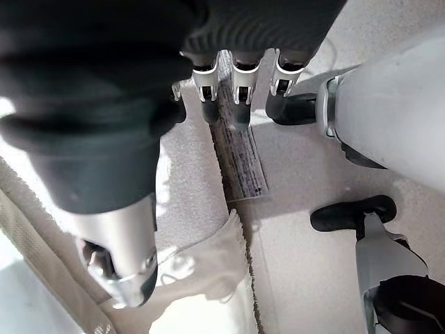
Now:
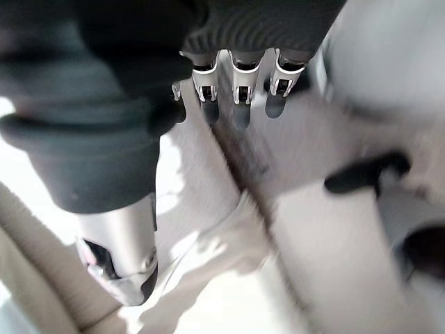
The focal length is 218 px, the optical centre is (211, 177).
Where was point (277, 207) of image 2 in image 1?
[262, 231]
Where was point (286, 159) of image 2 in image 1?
[278, 187]
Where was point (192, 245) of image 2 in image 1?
[172, 257]
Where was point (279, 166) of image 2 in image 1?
[270, 192]
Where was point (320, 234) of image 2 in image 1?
[297, 266]
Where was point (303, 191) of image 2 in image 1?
[289, 220]
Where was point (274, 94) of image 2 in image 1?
on the gripper
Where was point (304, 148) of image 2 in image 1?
[297, 180]
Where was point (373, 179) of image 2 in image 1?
[356, 222]
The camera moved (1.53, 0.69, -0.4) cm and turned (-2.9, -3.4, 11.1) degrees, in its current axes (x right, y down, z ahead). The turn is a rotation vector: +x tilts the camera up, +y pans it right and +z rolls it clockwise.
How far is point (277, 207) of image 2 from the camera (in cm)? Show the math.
Match in image 1: (262, 231)
Lens distortion: small
With the camera's turn undone = (262, 231) rotated by (2.9, 3.4, -11.1) degrees = (284, 208)
Parallax in x = 284 - 277 = 7 px, too small to triangulate
Estimated depth ≈ 65.7 cm
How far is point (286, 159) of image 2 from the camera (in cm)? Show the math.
Match in image 1: (278, 187)
Lens distortion: small
With the camera's turn undone = (278, 187) rotated by (2.9, 3.4, -11.1) degrees = (292, 161)
Parallax in x = 292 - 286 = 6 px, too small to triangulate
Estimated depth ≈ 61.3 cm
